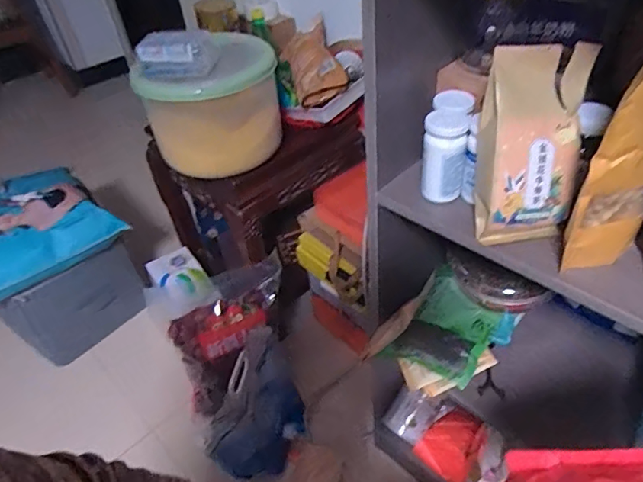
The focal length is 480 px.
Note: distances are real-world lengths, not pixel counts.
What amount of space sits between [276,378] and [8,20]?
7.514 feet

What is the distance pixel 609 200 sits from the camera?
0.445 meters

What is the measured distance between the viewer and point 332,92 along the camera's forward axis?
106.2 centimetres

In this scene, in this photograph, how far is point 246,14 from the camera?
48.13 inches

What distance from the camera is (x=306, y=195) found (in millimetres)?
1187

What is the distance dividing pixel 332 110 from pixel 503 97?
0.640 m

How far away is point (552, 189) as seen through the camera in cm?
50.2

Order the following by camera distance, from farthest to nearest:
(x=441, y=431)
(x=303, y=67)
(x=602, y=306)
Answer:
1. (x=303, y=67)
2. (x=441, y=431)
3. (x=602, y=306)

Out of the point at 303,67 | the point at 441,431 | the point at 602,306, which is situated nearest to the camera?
the point at 602,306

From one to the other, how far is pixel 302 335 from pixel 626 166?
109.4 centimetres

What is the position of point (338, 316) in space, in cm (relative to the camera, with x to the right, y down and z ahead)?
(4.9, 21.3, 136.4)

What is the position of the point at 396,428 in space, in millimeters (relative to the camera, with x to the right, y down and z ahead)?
(158, 395, 1009)

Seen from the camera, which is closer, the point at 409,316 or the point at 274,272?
the point at 409,316

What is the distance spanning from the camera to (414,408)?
0.989m

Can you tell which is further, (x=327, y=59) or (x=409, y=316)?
(x=327, y=59)

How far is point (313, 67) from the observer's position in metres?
1.106

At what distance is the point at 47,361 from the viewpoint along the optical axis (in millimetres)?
1348

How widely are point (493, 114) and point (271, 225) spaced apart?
0.755m

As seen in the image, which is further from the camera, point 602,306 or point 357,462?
point 357,462

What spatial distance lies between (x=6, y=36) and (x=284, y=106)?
1951mm

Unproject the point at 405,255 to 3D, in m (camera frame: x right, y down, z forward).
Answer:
(0.137, 0.023, 0.776)

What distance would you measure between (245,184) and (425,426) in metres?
0.653

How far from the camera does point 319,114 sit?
1077 millimetres
